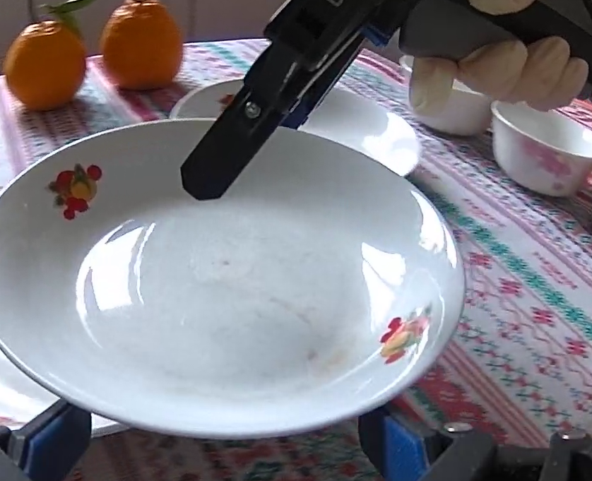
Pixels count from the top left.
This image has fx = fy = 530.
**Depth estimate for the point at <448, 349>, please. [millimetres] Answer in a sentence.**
Relative to the camera, the point at <448, 349> sits at a depth of 260 mm.

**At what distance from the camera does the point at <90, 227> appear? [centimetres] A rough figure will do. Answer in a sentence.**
From where the picture was taken, the point at <90, 227> is about 20 cm away.

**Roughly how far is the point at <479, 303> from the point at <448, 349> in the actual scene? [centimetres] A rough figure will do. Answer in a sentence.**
The straight-line distance between the point at <479, 303> and the point at <448, 349> is 5 cm.

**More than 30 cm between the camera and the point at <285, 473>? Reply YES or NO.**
NO.

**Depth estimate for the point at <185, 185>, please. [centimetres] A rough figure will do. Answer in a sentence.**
The distance from the camera to the point at <185, 185> is 18 cm.

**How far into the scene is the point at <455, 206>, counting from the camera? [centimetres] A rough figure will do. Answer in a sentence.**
From where the picture was taken, the point at <455, 206> is about 38 cm away.

